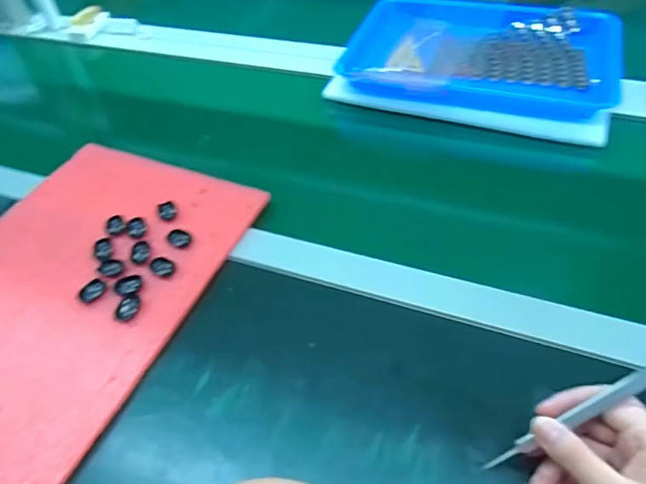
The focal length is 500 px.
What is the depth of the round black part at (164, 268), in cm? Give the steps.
Endpoints: (149, 267), (175, 267)
Actual span ≈ 2.5 cm
Span in the image = 175 - 149 = 26 px
Depth = focal length × actual span / span in the image = 500 × 2.5 / 26 = 48.1 cm
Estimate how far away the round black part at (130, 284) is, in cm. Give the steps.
Endpoints: (113, 289), (143, 282)
Actual span ≈ 2.8 cm
Span in the image = √((143 - 113)² + (289 - 282)²) = 31 px
Depth = focal length × actual span / span in the image = 500 × 2.8 / 31 = 45.2 cm
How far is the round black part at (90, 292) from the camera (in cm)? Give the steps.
Endpoints: (80, 301), (104, 282)
Actual span ≈ 2.8 cm
Span in the image = √((104 - 80)² + (301 - 282)²) = 31 px
Depth = focal length × actual span / span in the image = 500 × 2.8 / 31 = 45.2 cm
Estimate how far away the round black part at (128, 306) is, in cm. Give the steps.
Endpoints: (135, 294), (121, 321)
Actual span ≈ 2.7 cm
Span in the image = √((135 - 121)² + (321 - 294)²) = 30 px
Depth = focal length × actual span / span in the image = 500 × 2.7 / 30 = 45.0 cm
